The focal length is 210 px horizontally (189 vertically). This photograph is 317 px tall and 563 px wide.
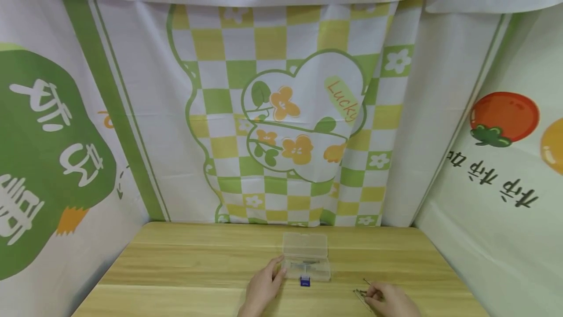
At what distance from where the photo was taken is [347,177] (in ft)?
2.193

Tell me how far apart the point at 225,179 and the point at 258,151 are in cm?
15.0

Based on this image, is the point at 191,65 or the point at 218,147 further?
the point at 218,147

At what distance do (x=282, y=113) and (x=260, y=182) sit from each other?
0.260m

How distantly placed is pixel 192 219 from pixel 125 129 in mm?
405

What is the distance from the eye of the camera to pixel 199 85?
53.6 cm

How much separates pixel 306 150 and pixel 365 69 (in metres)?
0.245

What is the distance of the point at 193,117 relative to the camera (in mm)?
556

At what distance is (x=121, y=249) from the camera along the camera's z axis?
0.664 metres

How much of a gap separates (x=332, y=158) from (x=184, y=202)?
53.4cm

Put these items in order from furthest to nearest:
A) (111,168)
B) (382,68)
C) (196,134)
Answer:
(111,168) → (196,134) → (382,68)

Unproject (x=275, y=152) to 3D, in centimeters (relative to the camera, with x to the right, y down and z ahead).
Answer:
(-0.6, -1.9, 59.9)

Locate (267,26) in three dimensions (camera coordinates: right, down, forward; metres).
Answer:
(-0.023, -0.315, 0.456)

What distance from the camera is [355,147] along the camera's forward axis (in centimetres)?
60.1

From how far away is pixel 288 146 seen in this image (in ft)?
1.885

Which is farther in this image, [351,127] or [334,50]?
[351,127]

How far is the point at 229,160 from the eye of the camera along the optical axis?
631 mm

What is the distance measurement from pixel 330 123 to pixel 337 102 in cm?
5.7

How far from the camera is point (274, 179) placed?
2.144 feet

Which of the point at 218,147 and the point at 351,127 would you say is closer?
the point at 351,127

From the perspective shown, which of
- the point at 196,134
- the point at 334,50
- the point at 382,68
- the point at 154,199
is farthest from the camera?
the point at 154,199

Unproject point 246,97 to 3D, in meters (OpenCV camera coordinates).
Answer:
(-0.080, -0.172, 0.545)

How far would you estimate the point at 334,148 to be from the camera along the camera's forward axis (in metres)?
0.567
